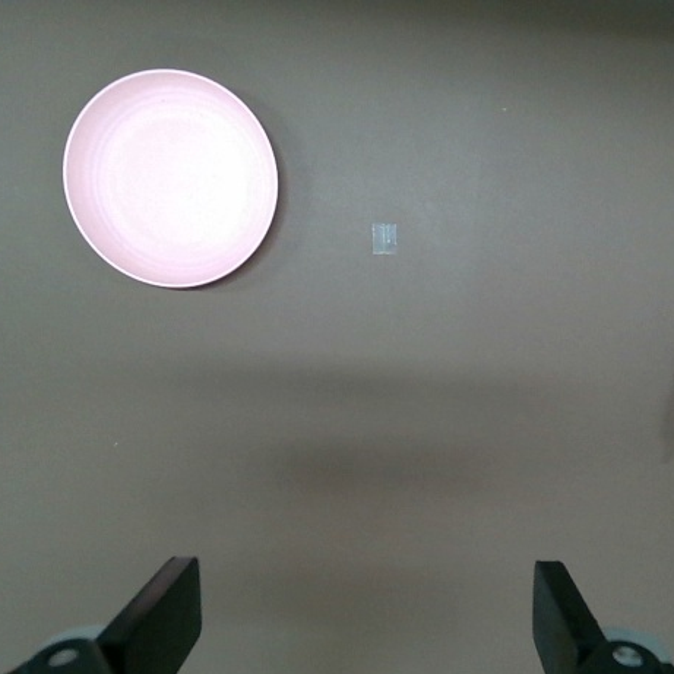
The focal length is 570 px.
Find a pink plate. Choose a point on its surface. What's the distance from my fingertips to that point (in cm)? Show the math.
Where the fingertips would meet: at (369, 571), depth: about 16.4 cm
Pink plate: at (168, 161), depth: about 54.4 cm
Ahead = object depth - fingertip depth = 54.4 - 16.4 = 38.0 cm
Right of the fingertips: about -21.8 cm
Down from the fingertips: about -25.1 cm
Total distance = sqrt(ahead^2 + right^2 + down^2) = sqrt(38.0^2 + (-21.8)^2 + (-25.1)^2) = 50.5 cm
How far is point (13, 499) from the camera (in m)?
0.595
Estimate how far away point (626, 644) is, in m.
0.106
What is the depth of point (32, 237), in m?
0.554
